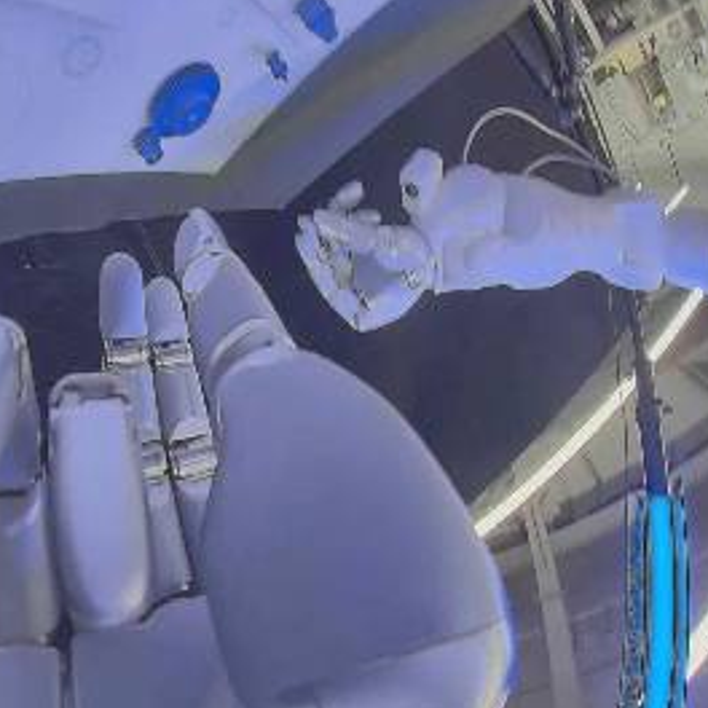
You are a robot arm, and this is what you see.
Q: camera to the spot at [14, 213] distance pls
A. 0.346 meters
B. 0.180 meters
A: B.
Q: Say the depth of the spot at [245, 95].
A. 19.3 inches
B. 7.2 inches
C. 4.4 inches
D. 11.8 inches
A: D.
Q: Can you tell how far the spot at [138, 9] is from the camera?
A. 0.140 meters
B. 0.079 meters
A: A.
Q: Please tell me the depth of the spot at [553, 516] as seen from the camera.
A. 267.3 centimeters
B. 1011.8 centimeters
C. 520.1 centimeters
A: A.
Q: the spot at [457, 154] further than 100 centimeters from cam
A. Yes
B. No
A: B.
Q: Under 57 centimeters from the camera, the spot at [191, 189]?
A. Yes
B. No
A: A.
